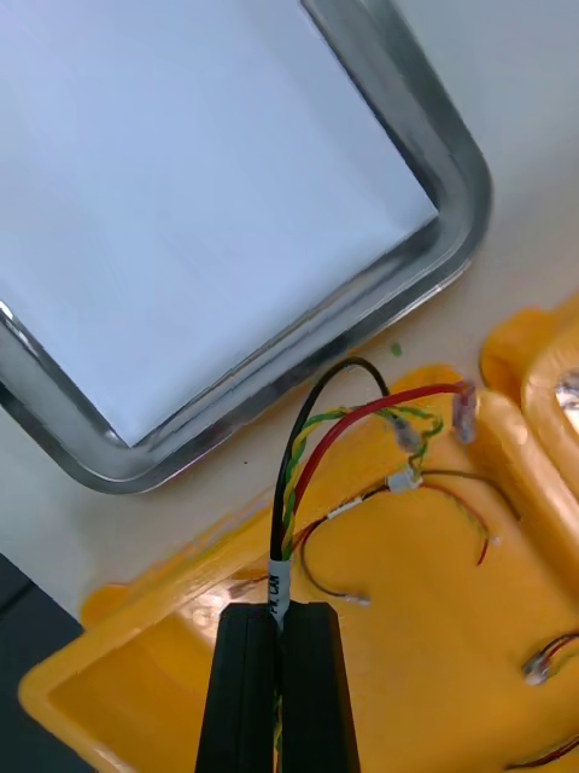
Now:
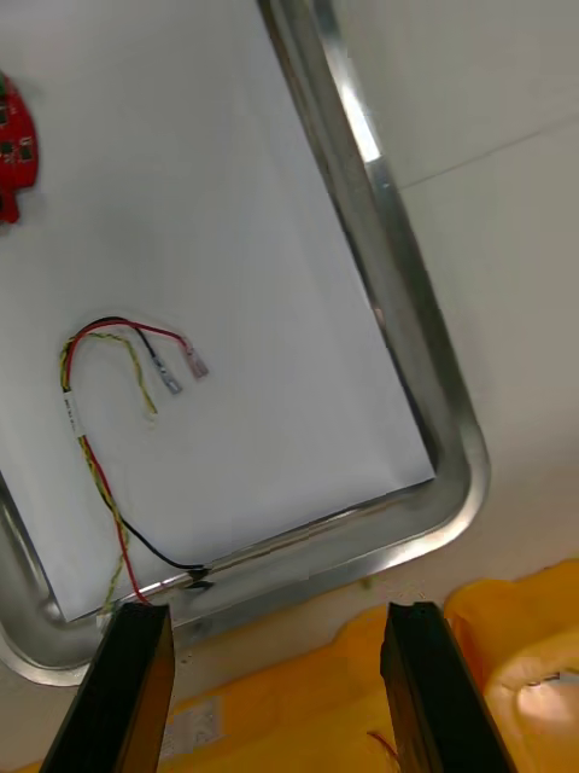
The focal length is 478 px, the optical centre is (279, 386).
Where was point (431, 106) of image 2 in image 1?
out of view
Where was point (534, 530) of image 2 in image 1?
[564, 249]
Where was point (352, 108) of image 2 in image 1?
out of view
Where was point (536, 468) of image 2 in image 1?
[552, 177]
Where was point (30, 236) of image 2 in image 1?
out of view
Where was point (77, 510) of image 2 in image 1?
[104, 345]
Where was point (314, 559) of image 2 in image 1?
[331, 328]
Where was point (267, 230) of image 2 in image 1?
out of view
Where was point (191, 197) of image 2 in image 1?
out of view
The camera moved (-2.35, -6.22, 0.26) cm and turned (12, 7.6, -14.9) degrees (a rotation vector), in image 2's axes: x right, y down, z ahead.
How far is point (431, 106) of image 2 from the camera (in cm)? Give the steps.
Same point in image 1: out of view, so can't triangulate
Depth by eye: about 23.6 cm
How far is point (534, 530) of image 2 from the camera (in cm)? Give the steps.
Same point in image 1: (564, 249)
Lens distortion: small
Corrected for the turn = (564, 249) rotated by (-12, -7.6, 14.9) degrees = (490, 420)
Shift in y = 420 - 530 = -110 px
Pixels from centre = 420 - 386 = 34 px
Depth = (focal length * move down - pixels from centre * move ahead) / shift = (478 * (-6.22) - 34 * 0.26) / (-110) = (-2973.16 - 8.84) / (-110) = -2982 / (-110) = 27.1 cm
